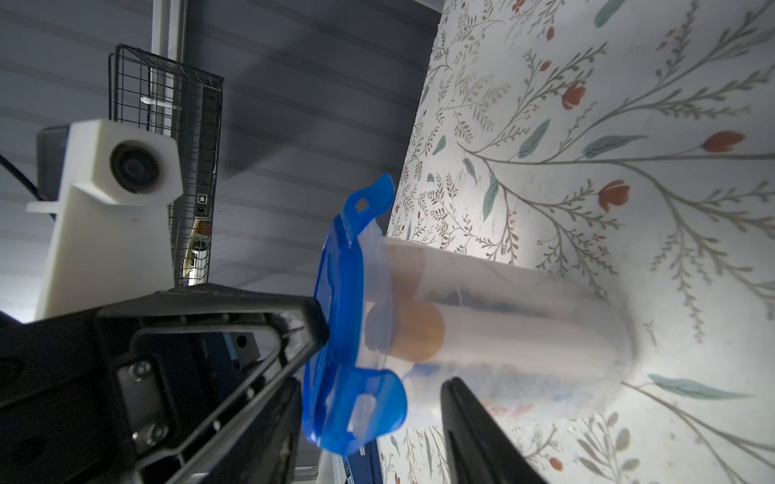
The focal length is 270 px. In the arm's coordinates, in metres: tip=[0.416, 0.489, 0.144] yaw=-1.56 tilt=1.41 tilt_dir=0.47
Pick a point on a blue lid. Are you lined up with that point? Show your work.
Blue lid: pixel (353, 397)
Where the gripper would land if lowered vertically: (505, 401)
Error right in the picture: about 0.010 m, ignoring height (the point only appears left of the landing spot because of the viewpoint)
Error up in the picture: about -0.003 m
Picture right, in the arm's axes = (cos(yaw), sin(yaw)) = (cos(-1.56), sin(-1.56)) = (0.011, -1.000)
Picture up, in the arm's axes = (-sin(yaw), cos(yaw)) = (1.000, 0.011)
Move = error right * picture right + error up * picture up = 0.010 * (0.011, -1.000) + (-0.003) * (1.000, 0.011) = (-0.003, -0.010) m
New position = tip + move = (0.416, 0.489) + (-0.003, -0.010) = (0.413, 0.479) m
Length of the move = sqrt((-0.003)^2 + (-0.010)^2) = 0.010 m
Lined up (within 0.02 m)? 0.010 < 0.02, so yes
